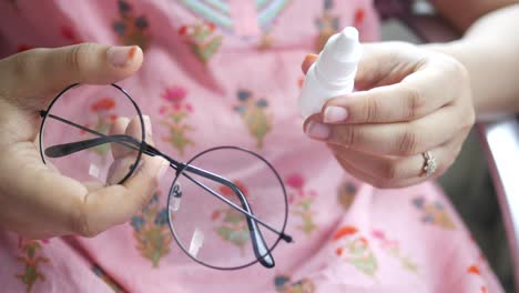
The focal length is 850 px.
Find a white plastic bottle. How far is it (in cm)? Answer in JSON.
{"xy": [331, 71], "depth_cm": 40.3}
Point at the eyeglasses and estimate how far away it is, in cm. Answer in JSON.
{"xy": [194, 180], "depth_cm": 43.5}
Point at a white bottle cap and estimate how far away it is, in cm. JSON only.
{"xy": [339, 58], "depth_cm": 39.5}
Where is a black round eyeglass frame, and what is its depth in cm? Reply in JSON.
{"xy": [179, 170], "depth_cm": 42.3}
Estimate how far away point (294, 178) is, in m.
0.544
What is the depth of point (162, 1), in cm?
51.8
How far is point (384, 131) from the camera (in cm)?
44.4
